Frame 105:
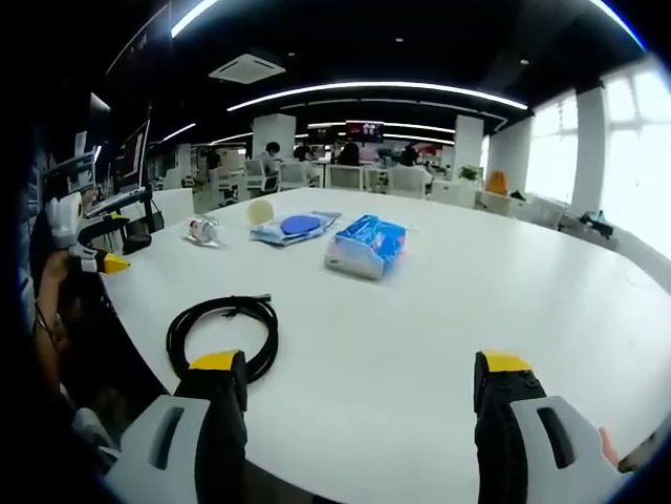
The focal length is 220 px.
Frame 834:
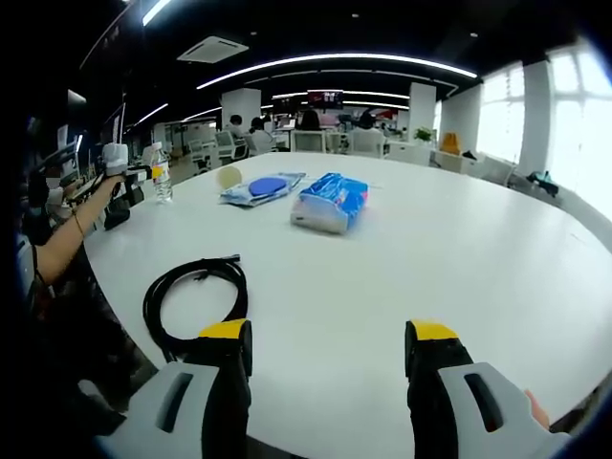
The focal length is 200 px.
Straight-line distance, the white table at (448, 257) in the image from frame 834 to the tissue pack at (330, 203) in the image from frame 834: 202 millimeters.
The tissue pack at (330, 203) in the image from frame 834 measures 108 millimeters across.
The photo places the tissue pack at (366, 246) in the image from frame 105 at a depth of 328 millimeters.
